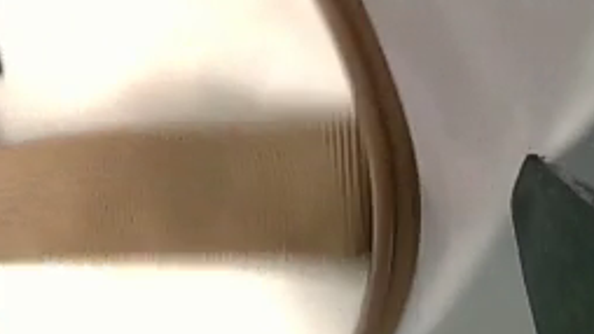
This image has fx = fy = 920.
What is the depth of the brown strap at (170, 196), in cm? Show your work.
Physical size: about 2.4 cm
Opposite edges: (167, 131), (173, 257)
Size in the image = sqrt((173 - 167)^2 + (257 - 131)^2) = 126 px
Distance from the camera = focal length * physical size / size in the image = 920 * 2.4 / 126 = 17.5 cm
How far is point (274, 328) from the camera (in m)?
0.17
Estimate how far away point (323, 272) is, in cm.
15.8
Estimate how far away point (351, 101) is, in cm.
15.1
